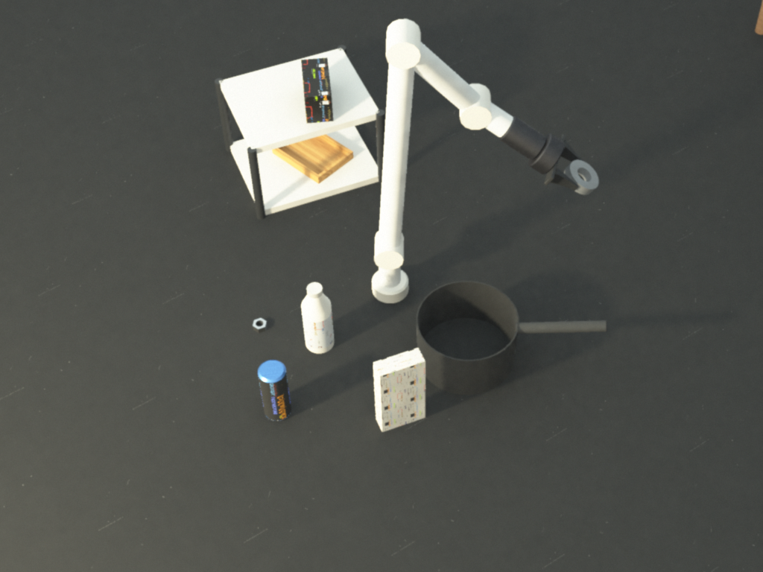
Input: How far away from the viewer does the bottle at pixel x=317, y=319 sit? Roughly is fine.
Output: 2.5 metres
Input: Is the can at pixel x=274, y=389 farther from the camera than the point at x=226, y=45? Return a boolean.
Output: False
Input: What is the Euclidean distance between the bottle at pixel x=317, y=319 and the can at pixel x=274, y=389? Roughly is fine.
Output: 0.2 metres
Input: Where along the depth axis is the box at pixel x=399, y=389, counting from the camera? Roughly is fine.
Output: 2.3 metres
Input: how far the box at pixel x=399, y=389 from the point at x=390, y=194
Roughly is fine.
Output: 0.4 metres
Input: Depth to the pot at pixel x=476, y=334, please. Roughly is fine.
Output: 2.6 metres
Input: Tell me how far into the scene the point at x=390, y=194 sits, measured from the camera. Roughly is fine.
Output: 2.4 metres
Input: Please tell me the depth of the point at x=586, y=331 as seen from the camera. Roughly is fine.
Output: 2.4 metres
